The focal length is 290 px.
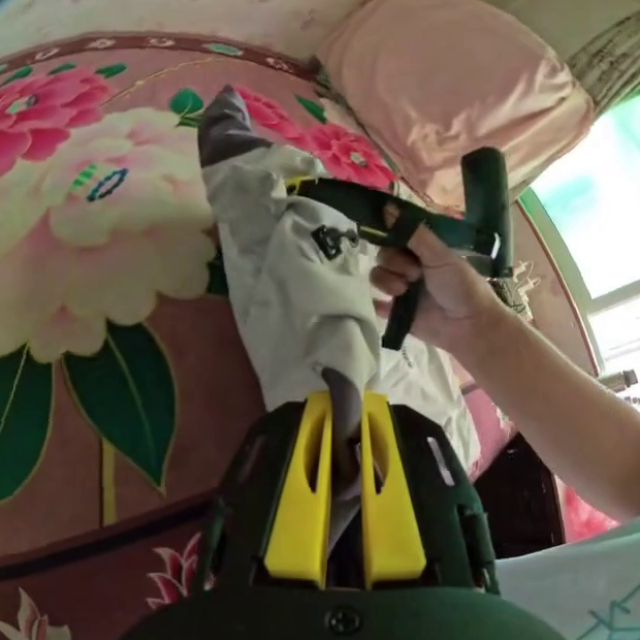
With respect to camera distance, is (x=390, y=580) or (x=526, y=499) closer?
(x=390, y=580)

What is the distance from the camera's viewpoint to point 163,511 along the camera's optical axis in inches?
10.72

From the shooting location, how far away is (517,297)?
43.75 inches

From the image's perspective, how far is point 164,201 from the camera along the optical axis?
0.50 meters

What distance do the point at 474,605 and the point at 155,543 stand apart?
37.1 centimetres

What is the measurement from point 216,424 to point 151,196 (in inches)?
17.29

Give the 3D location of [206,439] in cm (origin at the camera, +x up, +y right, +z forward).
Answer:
(-15.0, -15.4, 34.9)

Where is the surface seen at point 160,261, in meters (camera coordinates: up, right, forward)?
(0.105, -0.256, 0.442)

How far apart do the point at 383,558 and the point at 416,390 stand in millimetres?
568

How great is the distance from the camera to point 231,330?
1.471 ft

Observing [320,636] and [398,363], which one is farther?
[398,363]

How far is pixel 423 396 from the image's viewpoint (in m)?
0.58

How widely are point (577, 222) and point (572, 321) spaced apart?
0.63 m

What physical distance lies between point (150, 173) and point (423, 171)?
3.350 ft

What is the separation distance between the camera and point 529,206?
1.35 m

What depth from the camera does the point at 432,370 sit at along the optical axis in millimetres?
639

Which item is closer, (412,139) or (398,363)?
(398,363)

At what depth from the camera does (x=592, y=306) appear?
116.8 cm

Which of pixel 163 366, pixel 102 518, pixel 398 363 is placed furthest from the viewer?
pixel 398 363

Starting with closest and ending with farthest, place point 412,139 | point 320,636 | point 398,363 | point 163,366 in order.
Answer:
point 320,636 → point 163,366 → point 398,363 → point 412,139

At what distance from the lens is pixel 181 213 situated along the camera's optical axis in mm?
509

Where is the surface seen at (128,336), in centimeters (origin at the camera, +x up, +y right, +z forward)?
(-0.8, -26.6, 36.2)

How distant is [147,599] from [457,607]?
386 millimetres
